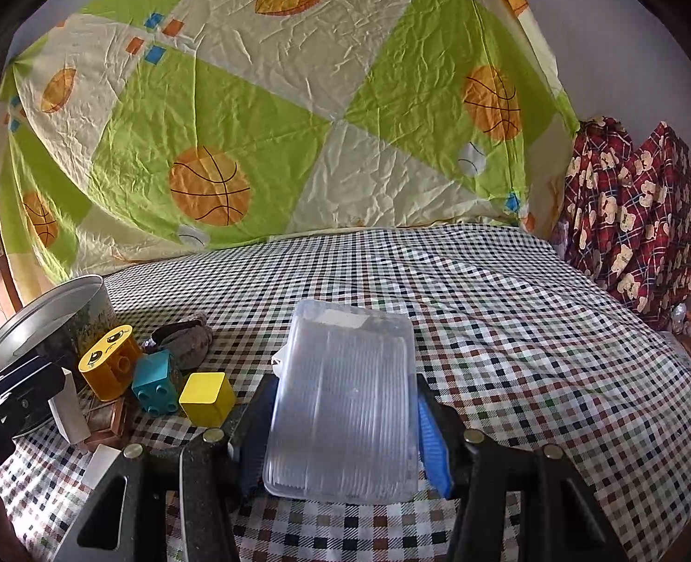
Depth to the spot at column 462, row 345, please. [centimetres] 21.3
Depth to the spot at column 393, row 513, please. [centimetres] 10.0
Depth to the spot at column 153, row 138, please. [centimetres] 38.4
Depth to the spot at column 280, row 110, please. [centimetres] 40.7
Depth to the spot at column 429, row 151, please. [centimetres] 45.8
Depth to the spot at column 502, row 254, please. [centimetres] 39.2
